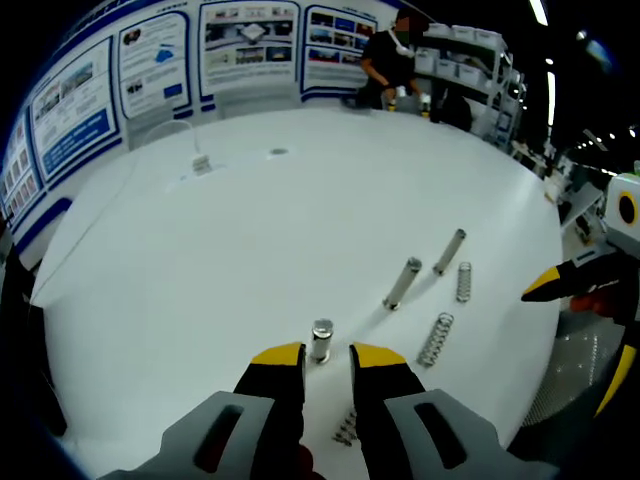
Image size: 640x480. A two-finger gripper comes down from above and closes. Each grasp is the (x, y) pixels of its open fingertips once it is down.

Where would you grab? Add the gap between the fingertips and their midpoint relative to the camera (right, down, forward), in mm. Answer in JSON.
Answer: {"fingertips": [[398, 272], [402, 304]], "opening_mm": 32, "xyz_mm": [63, 35, 163]}

